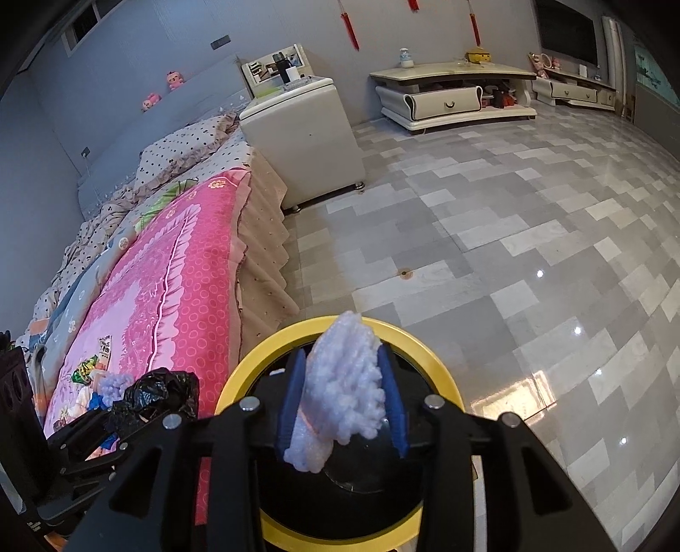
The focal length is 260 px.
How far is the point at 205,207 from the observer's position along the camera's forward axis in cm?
53.5

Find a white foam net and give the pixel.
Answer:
(344, 382)

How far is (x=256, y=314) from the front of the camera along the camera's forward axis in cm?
52.3

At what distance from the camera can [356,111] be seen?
1905 mm

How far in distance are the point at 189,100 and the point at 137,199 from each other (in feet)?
2.75

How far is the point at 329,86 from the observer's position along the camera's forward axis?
0.89 m

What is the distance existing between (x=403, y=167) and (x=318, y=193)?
1.651ft

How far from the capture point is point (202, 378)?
0.937 feet

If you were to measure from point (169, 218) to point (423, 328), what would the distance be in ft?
2.69

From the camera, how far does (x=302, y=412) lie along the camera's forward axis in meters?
0.11

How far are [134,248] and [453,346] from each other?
102.4cm

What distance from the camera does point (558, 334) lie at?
0.58 m

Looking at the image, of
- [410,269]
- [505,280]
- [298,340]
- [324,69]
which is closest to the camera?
[298,340]

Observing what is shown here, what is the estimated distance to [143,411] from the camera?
12.4cm

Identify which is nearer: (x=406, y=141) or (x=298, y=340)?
(x=298, y=340)

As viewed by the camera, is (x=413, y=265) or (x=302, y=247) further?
(x=302, y=247)

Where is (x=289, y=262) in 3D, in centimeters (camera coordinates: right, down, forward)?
(-21.8, -11.9, 111.1)

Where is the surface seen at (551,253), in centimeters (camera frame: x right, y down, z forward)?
(79.5, -13.7, 73.4)
